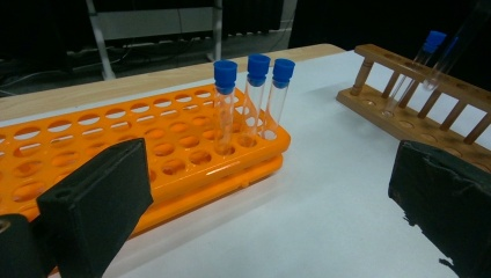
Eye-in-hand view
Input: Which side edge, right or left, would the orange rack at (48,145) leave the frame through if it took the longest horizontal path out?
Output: Right
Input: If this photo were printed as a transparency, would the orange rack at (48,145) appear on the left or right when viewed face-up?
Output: Left
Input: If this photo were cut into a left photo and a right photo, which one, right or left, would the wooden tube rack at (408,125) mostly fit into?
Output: Right
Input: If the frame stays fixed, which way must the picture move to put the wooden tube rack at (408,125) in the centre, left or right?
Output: Left
